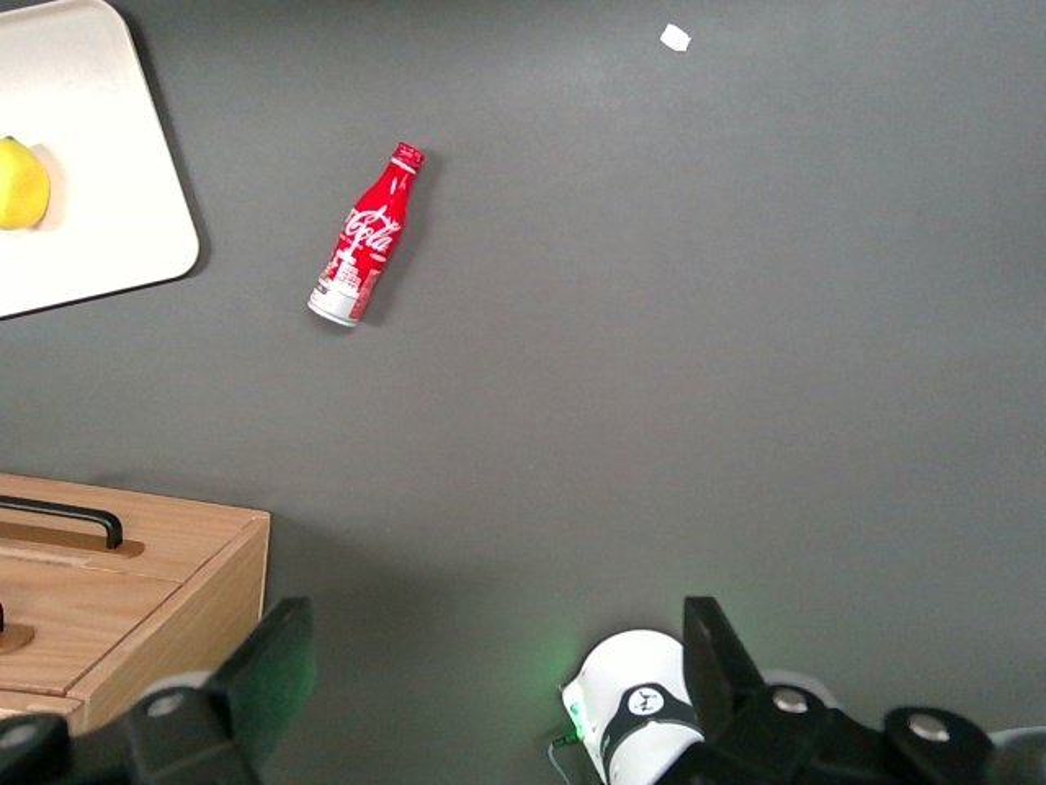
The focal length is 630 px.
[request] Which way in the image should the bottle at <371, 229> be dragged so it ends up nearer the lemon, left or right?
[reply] Left.
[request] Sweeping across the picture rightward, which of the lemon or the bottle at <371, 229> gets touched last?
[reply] The bottle.
